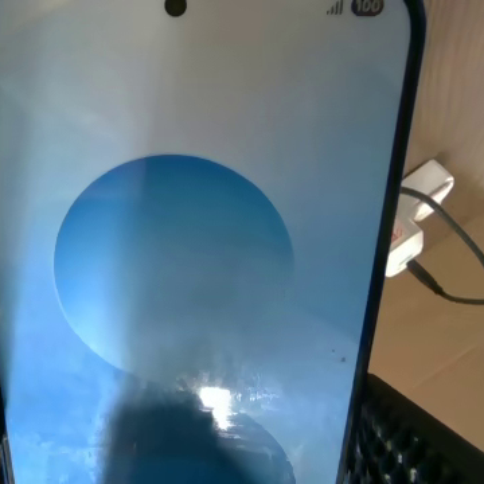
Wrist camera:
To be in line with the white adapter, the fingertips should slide 230 mm right.
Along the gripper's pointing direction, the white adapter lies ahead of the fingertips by 308 mm.
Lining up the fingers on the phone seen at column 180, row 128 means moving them 1 mm right and 57 mm up.
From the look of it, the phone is 72 mm from the camera.
